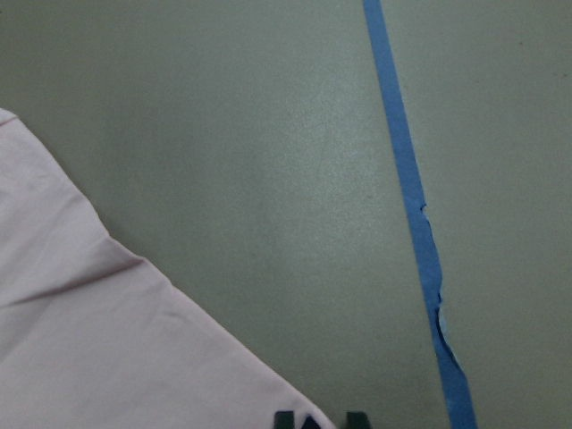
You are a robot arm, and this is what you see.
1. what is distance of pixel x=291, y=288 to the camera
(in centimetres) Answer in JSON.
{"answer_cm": 17.5}
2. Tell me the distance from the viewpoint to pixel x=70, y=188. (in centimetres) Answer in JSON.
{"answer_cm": 19.4}
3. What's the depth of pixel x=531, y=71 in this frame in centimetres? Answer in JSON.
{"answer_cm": 21.6}
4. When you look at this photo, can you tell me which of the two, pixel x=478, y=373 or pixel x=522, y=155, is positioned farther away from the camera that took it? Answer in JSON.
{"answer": "pixel x=522, y=155"}
